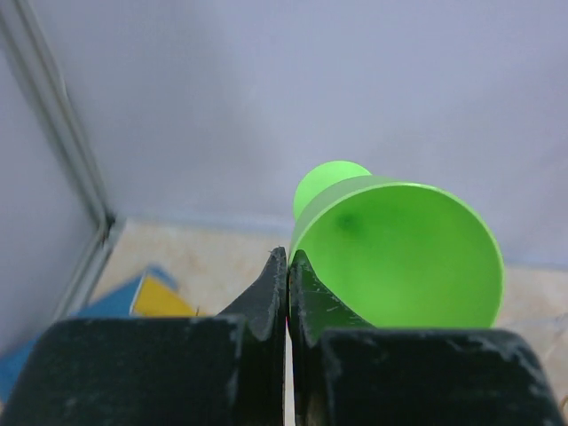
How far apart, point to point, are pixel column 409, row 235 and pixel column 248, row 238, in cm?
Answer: 45.3 cm
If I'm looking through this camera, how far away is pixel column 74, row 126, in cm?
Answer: 48.5 cm
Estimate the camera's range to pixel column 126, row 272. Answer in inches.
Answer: 21.0 in
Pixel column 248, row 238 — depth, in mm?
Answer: 605 mm
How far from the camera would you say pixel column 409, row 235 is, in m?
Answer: 0.172 m
